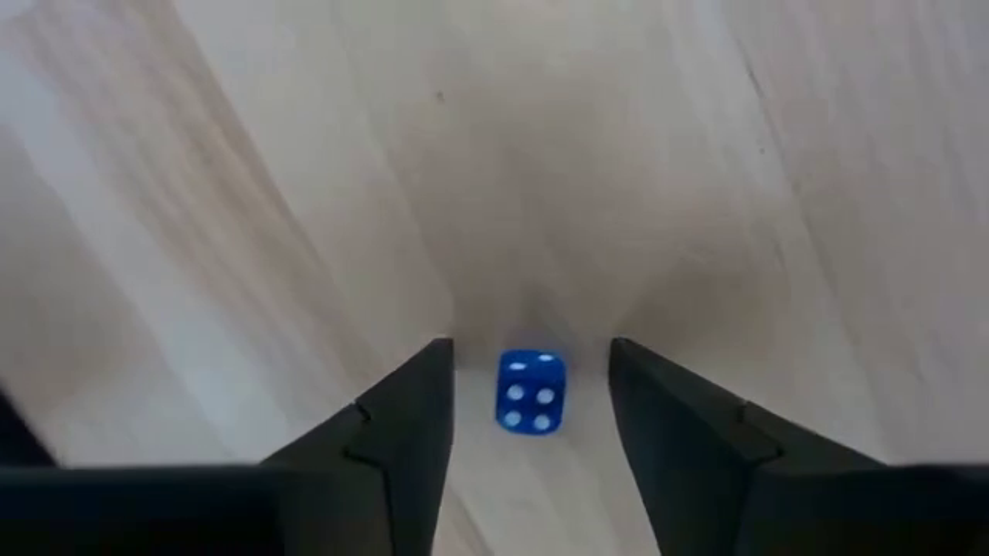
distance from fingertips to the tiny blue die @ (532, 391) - 0.7 centimeters
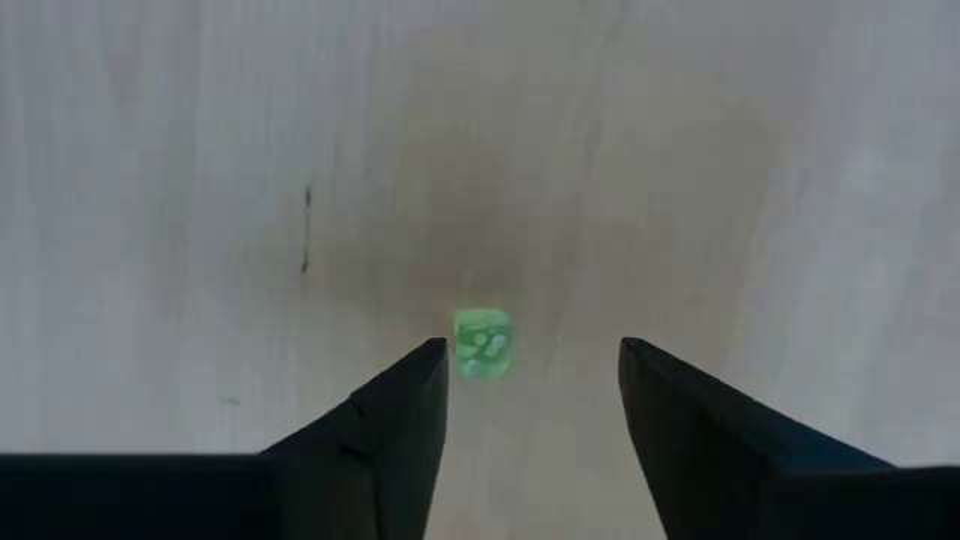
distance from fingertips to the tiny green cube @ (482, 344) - 2.0 centimeters
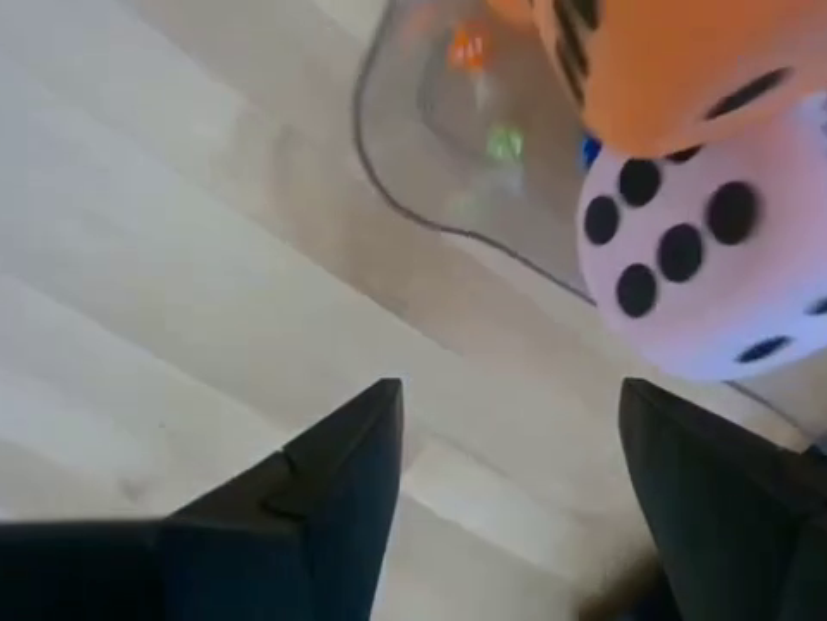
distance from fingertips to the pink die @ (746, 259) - 7.9 centimeters
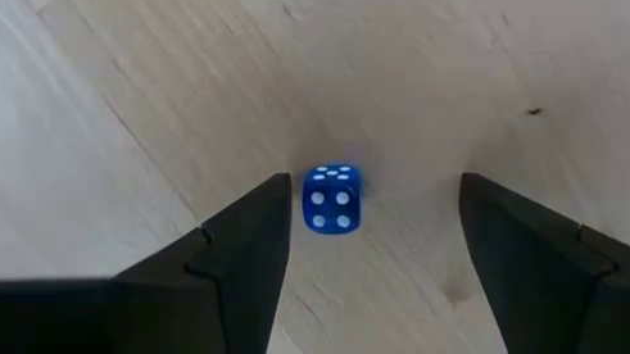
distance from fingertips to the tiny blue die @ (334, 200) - 1.5 centimeters
